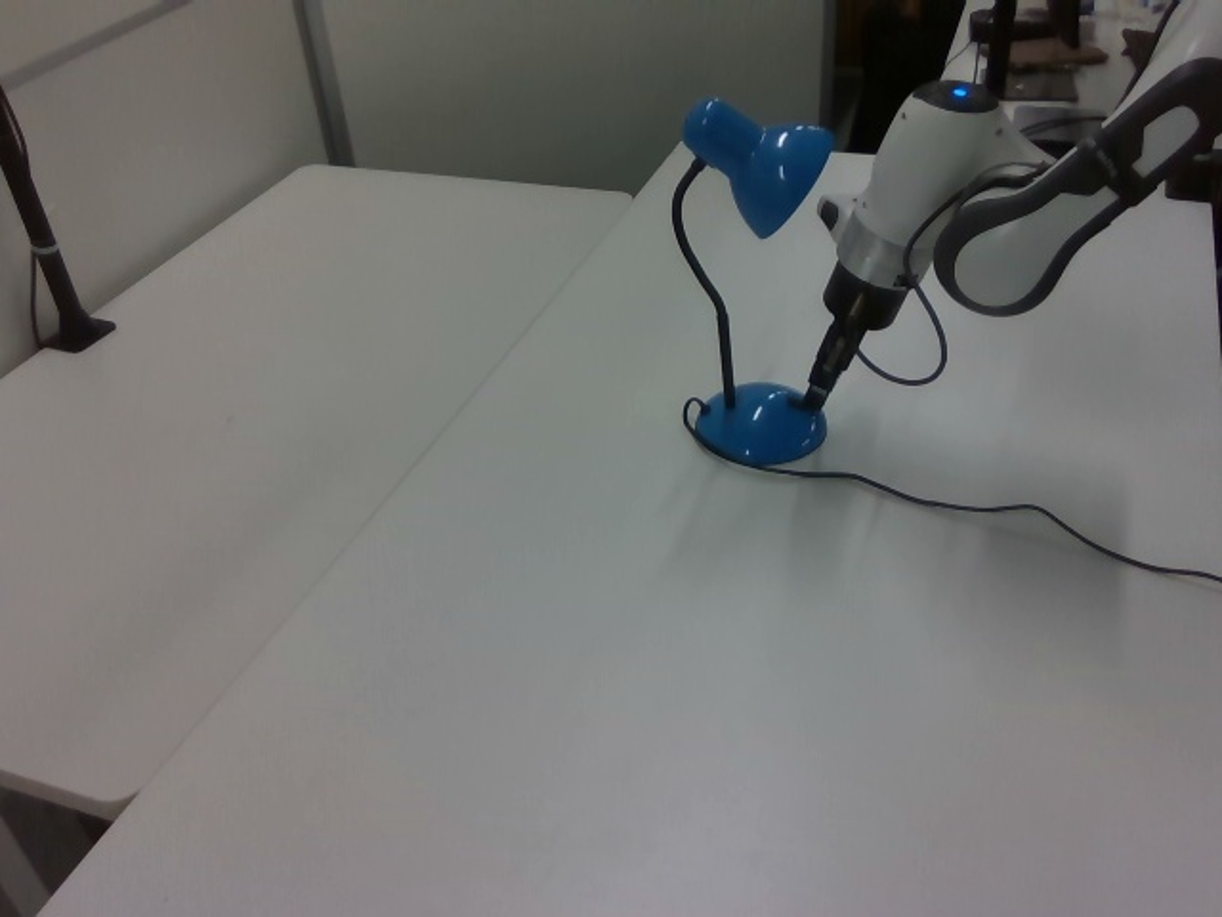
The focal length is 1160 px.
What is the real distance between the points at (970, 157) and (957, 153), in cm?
1.5
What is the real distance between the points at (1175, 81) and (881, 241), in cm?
27.5
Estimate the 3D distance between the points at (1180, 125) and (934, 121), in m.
0.195
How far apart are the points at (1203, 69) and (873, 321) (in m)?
0.360
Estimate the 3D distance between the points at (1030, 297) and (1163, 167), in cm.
13.6
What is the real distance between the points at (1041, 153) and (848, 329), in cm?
23.0
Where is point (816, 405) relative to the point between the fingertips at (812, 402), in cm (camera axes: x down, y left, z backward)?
0.5, -0.1, 1.6
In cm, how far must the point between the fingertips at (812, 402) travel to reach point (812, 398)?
1.8
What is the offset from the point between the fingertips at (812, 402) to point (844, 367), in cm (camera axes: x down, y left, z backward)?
-3.2, -2.2, 6.1
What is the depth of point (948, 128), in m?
0.971
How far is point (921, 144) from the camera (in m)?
0.986
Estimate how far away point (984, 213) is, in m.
0.933
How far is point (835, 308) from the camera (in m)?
1.119
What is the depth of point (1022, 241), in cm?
91.7
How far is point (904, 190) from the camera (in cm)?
101.2
